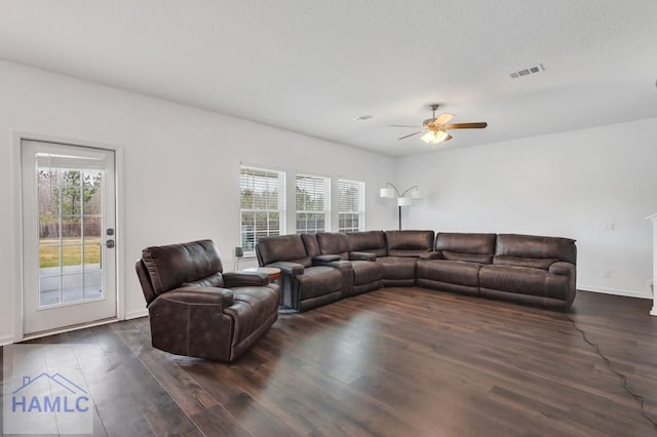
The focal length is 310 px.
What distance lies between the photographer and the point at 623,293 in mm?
5102

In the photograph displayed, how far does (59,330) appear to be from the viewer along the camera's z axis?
3.41 meters

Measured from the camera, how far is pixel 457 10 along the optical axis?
2.30m

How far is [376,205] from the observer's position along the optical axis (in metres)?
7.62

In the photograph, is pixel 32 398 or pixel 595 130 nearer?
pixel 32 398

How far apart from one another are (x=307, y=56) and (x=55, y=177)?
9.92 feet

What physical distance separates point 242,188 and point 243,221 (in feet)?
1.77

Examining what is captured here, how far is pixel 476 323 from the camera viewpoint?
12.2ft

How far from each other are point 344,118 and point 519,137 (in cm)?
365

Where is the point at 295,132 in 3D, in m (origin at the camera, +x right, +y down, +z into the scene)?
(-0.62, -1.59, 5.80)

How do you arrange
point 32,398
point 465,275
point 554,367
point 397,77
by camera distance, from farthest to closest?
point 465,275, point 397,77, point 554,367, point 32,398

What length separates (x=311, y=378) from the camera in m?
2.46

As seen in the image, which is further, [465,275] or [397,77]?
[465,275]

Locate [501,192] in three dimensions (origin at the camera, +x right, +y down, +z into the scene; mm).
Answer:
(3535, -535, 6391)

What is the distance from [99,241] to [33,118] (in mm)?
1433

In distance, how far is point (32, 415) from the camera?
201 centimetres

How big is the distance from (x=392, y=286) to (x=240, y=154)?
3471mm

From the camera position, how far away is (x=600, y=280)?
17.5 ft

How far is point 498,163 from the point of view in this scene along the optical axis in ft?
21.0

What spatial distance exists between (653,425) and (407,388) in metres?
1.45

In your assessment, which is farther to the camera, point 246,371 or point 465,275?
point 465,275

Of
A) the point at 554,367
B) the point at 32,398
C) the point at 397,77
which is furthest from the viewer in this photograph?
the point at 397,77

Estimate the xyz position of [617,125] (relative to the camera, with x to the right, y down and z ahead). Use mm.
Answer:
(4769, -1533, 5160)
